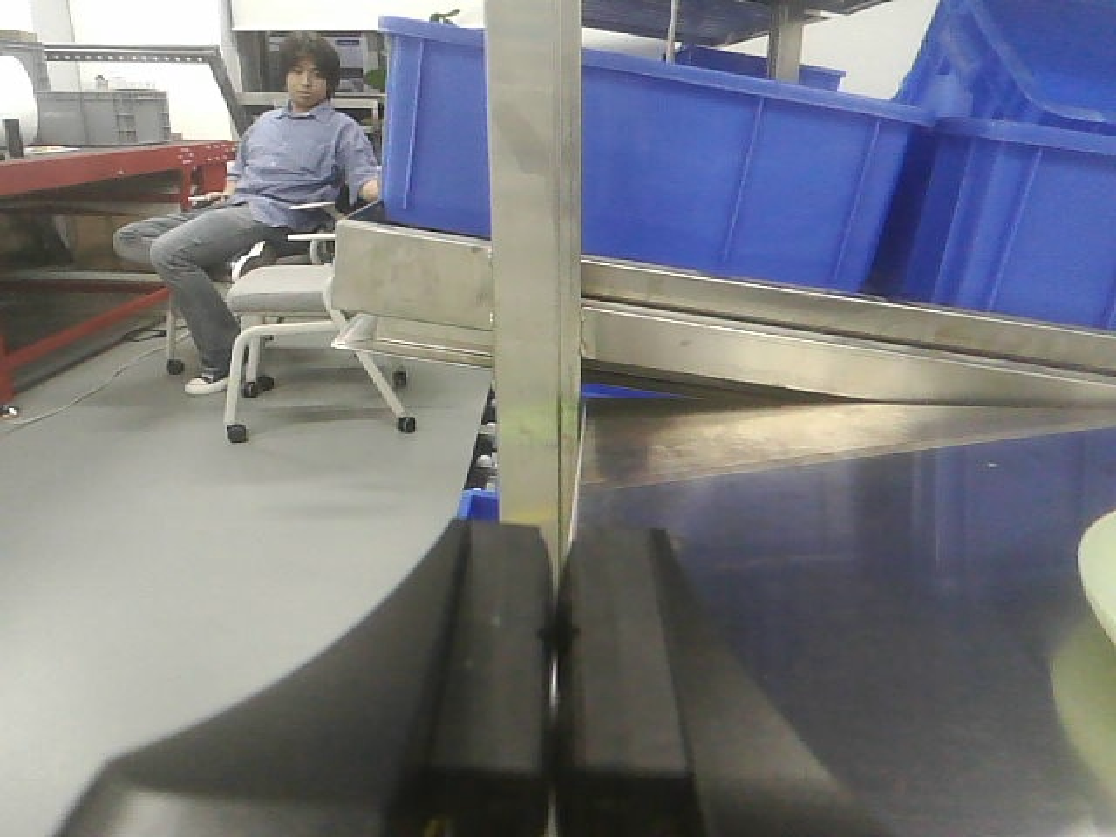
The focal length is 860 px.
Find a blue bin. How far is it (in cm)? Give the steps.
Pixel: (1017, 222)
Edge pixels: (1005, 312), (1034, 126)
Apparent span = √((1034 − 1005)² + (312 − 126)²) = 188 px
Physical span ≈ 14.4 cm
Distance = focal length × physical span / apparent span = 860 × 14.4 / 188 = 65.9 cm
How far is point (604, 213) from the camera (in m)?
0.752
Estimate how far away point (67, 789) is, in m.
1.276
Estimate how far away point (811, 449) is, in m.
0.545
